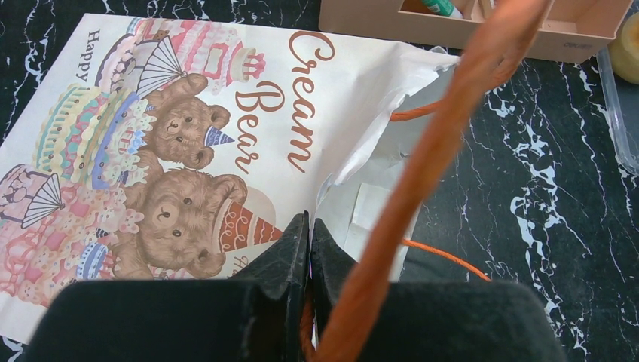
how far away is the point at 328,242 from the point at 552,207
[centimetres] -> 33.1cm
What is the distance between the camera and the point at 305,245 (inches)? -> 4.4in
